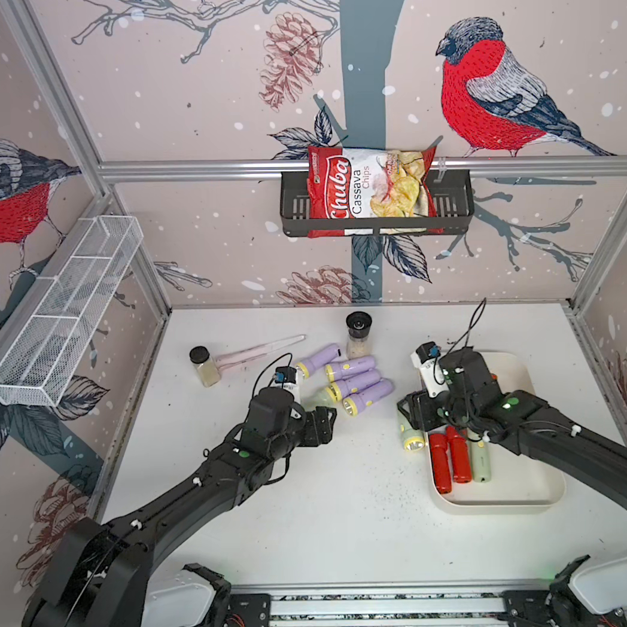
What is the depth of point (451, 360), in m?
0.665
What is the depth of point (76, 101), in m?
0.849
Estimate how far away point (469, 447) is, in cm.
92.7
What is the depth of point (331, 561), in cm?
81.3
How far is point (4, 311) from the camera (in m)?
0.722
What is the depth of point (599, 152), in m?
0.950
